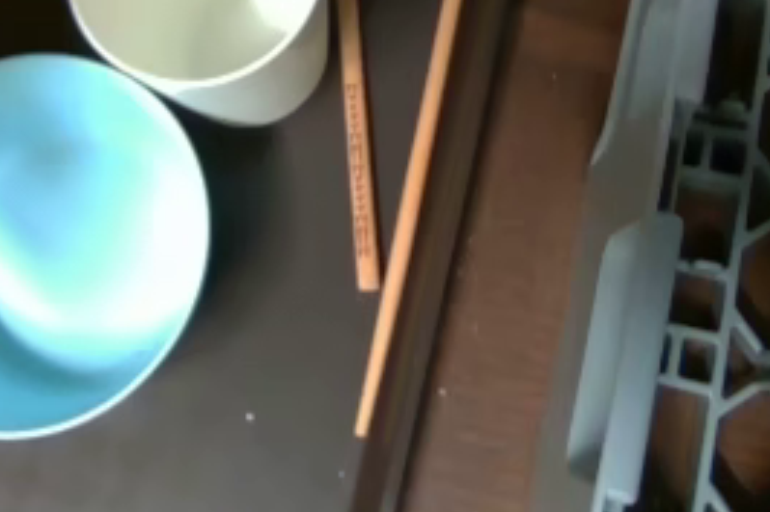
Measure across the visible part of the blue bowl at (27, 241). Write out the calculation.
Physical size ≈ 11.9 cm
Edge pixels: (26, 56), (26, 435)
Size in the image = 435 - 56 = 379 px
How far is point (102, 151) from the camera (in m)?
0.337
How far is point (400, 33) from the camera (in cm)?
34.3
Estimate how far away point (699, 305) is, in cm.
29.5
